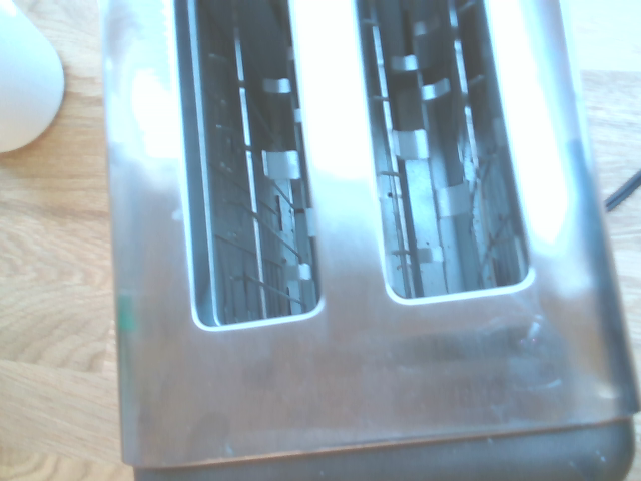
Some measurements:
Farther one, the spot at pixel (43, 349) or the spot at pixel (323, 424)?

spot at pixel (43, 349)

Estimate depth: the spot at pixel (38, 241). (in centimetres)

42.0

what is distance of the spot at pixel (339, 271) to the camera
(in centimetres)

17.1

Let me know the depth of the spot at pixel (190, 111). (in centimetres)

20.0

